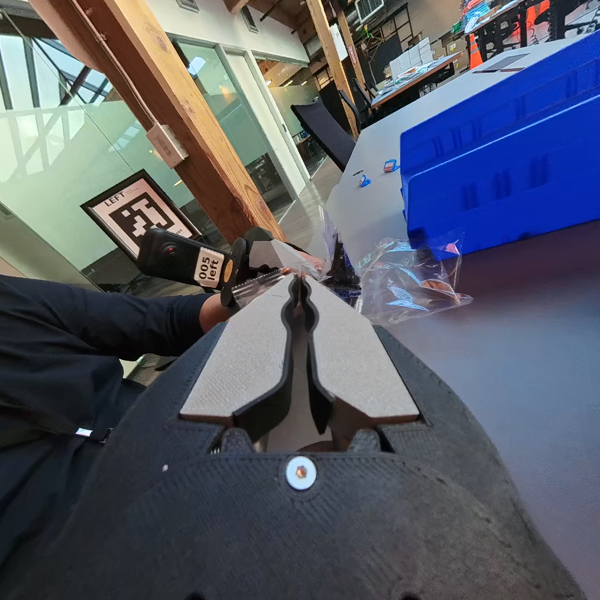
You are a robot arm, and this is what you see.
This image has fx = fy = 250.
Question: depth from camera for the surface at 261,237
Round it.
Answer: Close to 23 centimetres.

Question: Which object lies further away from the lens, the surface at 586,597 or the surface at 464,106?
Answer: My answer is the surface at 464,106.

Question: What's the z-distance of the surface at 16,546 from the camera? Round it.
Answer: It's roughly 23 centimetres from the lens.

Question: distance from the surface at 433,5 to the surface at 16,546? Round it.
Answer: roughly 819 centimetres

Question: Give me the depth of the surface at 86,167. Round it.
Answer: Approximately 182 centimetres.

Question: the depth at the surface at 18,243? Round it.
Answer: Around 160 centimetres.

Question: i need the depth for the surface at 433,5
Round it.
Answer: Roughly 496 centimetres.

